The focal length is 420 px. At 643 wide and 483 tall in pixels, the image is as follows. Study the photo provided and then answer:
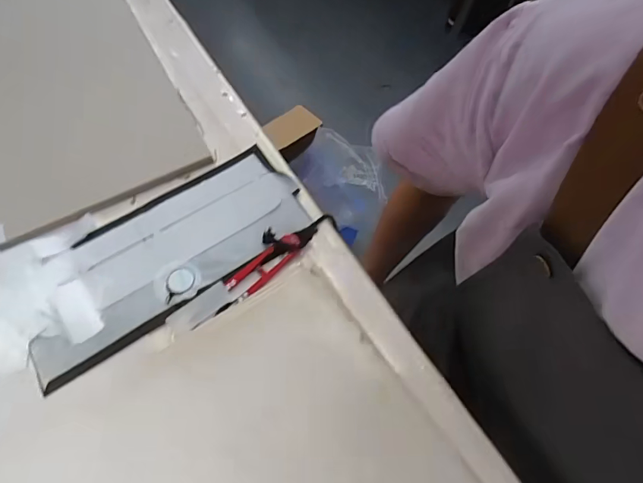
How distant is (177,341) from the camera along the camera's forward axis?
302 mm

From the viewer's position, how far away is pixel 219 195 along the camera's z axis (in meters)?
0.369

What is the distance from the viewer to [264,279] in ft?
1.085

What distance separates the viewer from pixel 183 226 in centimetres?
35.5

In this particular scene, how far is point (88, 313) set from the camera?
0.319 m

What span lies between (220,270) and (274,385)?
0.108m

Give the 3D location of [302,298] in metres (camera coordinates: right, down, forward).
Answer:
(-0.013, 0.041, 0.300)

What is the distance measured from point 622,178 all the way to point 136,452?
1.032 feet

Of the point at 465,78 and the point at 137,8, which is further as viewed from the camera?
the point at 137,8

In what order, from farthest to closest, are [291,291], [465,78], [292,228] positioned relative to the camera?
[292,228] → [291,291] → [465,78]

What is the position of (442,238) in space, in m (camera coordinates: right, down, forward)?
(0.165, -0.004, 0.573)

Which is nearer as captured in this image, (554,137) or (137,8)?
(554,137)

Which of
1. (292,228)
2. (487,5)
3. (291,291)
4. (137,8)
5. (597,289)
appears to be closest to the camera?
(597,289)

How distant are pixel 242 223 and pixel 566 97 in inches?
9.68

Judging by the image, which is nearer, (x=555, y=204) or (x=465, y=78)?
(x=555, y=204)

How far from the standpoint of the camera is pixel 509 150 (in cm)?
24.3

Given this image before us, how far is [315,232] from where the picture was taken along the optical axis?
0.349 m

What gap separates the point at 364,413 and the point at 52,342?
232mm

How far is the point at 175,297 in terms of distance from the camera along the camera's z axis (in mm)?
326

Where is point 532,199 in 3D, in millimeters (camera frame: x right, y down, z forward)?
(119, -24, 238)

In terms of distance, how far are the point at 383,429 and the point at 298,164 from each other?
0.664 meters

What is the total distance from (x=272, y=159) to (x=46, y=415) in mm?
262

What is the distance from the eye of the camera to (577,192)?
214 mm
